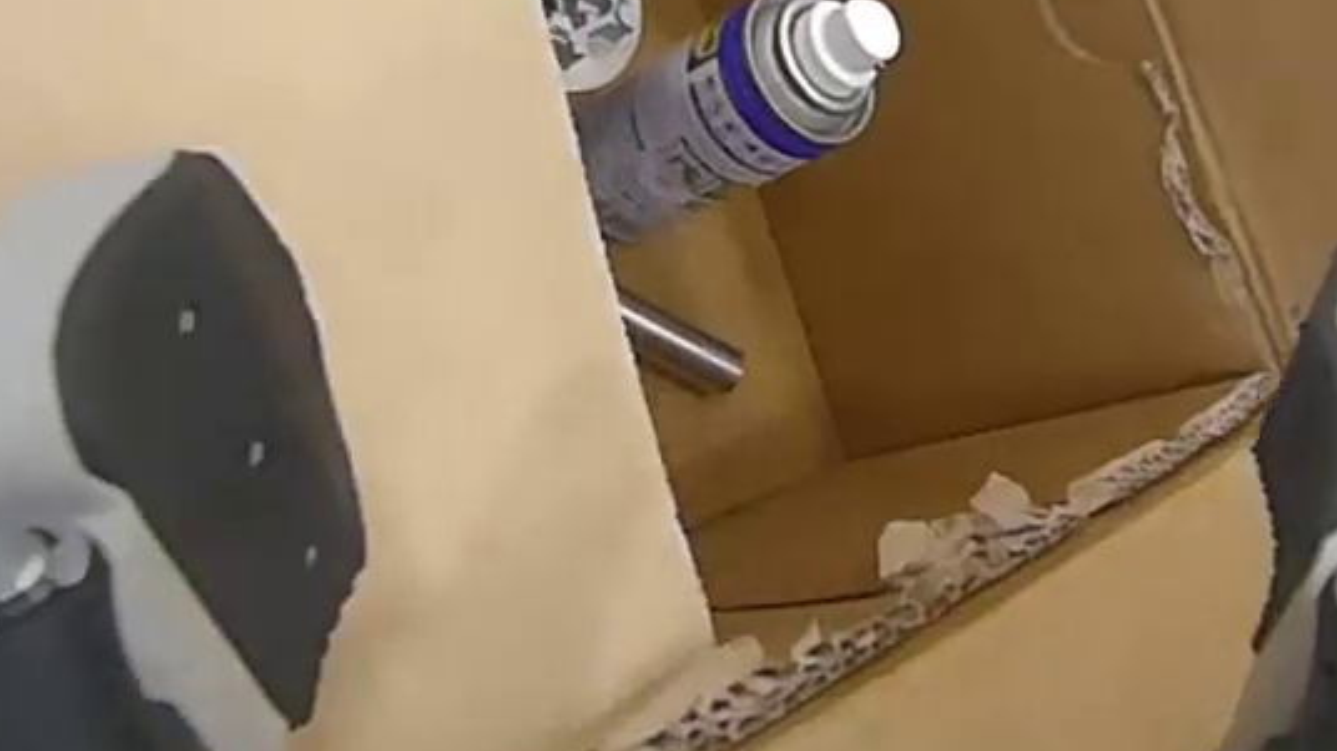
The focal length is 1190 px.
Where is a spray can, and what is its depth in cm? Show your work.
Location: (762, 93)
Edges: (702, 36), (776, 178)
Size in pixels = √((776 - 702)² + (178 - 36)²) = 160 px
Physical size ≈ 4.1 cm
Distance from the camera = focal length × physical size / size in pixels = 1190 × 4.1 / 160 = 30.5 cm
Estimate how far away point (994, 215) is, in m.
0.366
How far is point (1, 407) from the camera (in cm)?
7.4
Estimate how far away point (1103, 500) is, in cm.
24.0
